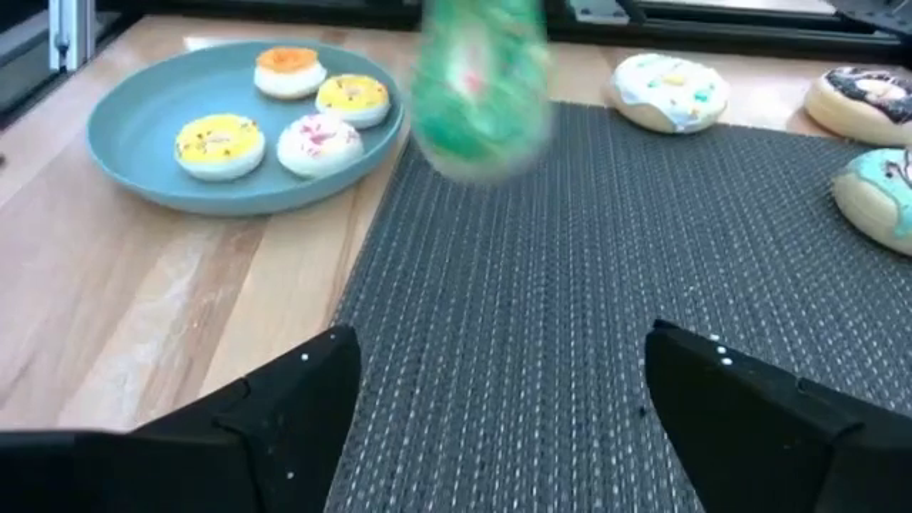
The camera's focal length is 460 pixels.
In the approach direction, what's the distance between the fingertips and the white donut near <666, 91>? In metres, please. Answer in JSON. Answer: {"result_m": 0.242}
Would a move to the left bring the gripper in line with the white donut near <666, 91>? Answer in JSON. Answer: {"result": false}
